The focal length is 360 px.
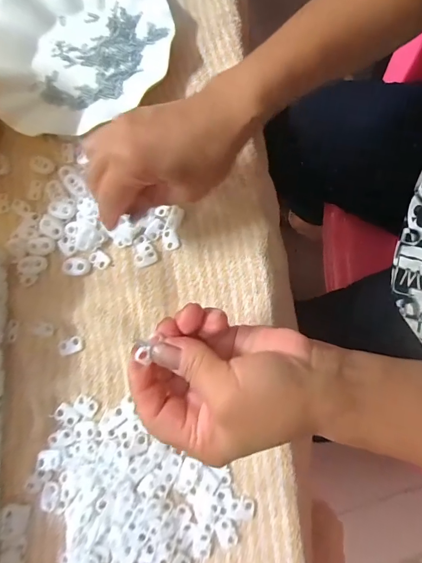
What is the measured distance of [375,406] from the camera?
0.222 metres

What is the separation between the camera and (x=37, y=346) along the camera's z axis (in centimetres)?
35.0

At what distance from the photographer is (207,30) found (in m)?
0.329

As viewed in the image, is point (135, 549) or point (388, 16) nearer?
point (388, 16)

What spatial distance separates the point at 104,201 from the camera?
24.7 centimetres

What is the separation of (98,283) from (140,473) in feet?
0.481

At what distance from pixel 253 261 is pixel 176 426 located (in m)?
0.133

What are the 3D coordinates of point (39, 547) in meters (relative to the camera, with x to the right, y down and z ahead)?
(-0.115, 0.181, 0.343)

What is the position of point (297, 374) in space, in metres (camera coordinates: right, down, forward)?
(0.052, 0.049, 0.217)

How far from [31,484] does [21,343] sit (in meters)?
0.104

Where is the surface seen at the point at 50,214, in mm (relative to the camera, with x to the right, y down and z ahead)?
(-135, -65, 344)

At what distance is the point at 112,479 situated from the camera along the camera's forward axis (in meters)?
0.327

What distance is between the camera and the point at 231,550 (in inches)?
12.29

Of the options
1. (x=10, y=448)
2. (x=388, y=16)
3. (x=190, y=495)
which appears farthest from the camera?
(x=10, y=448)

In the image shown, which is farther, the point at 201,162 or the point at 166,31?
the point at 166,31

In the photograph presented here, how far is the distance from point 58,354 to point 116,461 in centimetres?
9.5

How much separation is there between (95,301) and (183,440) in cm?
15.1

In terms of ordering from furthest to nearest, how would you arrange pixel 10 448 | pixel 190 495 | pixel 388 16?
pixel 10 448
pixel 190 495
pixel 388 16

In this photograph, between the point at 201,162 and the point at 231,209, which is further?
the point at 231,209

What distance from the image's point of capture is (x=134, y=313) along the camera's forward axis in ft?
1.092

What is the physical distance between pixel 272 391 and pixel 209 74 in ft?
0.934

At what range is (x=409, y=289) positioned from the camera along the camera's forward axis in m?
0.328

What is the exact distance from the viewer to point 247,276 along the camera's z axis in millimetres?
313
